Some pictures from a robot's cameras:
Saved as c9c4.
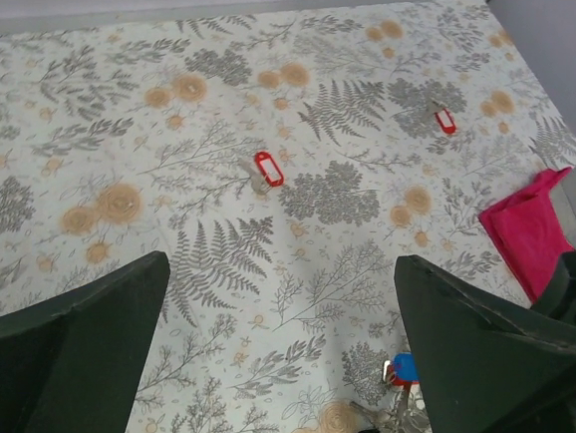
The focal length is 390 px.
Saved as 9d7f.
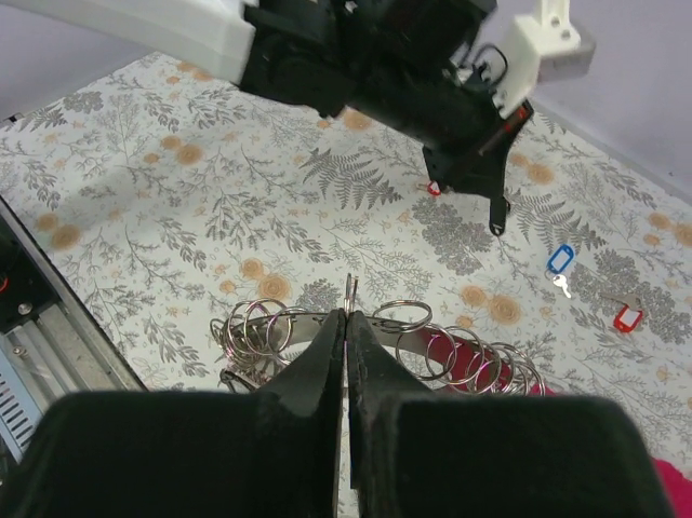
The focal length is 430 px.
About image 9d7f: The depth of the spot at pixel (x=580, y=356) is 50 centimeters.
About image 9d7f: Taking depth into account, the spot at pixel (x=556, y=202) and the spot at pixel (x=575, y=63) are 34 centimeters apart.
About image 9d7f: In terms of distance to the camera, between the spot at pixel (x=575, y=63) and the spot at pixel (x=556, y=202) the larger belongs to the spot at pixel (x=556, y=202).
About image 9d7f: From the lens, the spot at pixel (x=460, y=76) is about 34 centimeters away.
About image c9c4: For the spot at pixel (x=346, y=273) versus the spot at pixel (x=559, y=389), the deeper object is the spot at pixel (x=346, y=273).
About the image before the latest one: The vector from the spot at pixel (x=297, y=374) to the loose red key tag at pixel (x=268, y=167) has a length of 23 centimeters.
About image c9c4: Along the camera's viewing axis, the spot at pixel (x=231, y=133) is 47 centimeters out.
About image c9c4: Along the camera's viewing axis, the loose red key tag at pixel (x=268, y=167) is 46 centimeters out.
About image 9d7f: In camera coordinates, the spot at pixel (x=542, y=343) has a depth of 51 centimeters.
